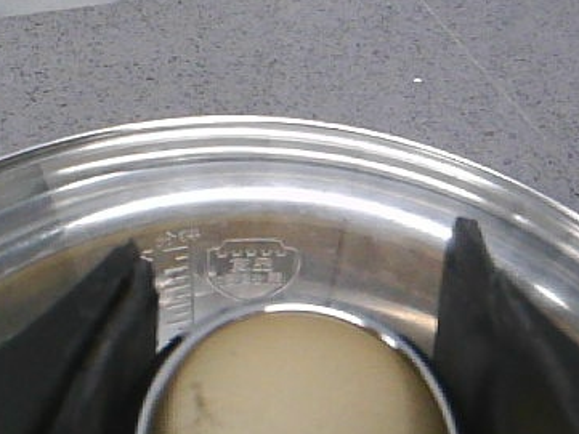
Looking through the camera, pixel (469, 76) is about 47.2 centimetres away.
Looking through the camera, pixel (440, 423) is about 10.0 centimetres away.
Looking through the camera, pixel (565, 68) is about 48.4 centimetres away.
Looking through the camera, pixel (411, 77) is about 46.6 centimetres away.
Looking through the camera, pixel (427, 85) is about 46.1 centimetres away.
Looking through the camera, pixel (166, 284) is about 19.2 centimetres away.
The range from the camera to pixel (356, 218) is 19.9 centimetres.
